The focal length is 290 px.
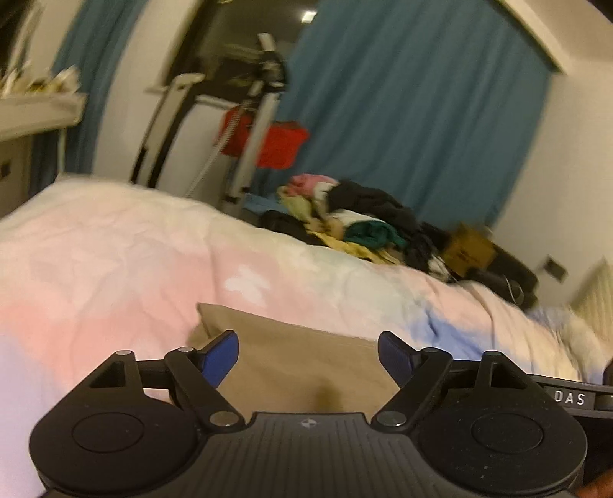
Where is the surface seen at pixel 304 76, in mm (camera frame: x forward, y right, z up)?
(1225, -25, 976)

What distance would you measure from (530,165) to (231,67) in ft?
7.058

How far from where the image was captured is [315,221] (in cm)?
123.8

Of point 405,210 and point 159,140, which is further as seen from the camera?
point 405,210

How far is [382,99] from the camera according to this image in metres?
1.329

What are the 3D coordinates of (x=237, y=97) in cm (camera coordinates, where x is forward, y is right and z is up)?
(136.1, -40.1, 95.1)

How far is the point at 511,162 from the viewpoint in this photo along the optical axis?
5.218 feet

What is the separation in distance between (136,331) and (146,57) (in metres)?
1.724

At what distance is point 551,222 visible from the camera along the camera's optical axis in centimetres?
135.2

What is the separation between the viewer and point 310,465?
0.047 metres

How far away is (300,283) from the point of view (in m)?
0.420

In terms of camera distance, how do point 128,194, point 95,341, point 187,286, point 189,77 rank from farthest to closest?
1. point 189,77
2. point 128,194
3. point 187,286
4. point 95,341

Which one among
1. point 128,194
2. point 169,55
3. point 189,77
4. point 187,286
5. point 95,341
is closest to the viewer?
point 95,341

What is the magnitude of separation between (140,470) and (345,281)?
0.451 m

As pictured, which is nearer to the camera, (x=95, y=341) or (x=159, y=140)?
(x=95, y=341)

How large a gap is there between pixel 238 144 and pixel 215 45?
3.176 ft

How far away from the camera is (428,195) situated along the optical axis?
1.620 m

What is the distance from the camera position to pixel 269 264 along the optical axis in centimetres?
41.6

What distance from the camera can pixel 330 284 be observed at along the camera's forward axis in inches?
18.04

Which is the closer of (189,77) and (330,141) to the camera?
(189,77)

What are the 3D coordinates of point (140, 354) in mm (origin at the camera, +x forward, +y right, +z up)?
(193, -135, -70)

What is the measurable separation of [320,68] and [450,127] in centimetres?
85.1

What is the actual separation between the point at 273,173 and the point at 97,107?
1.157m
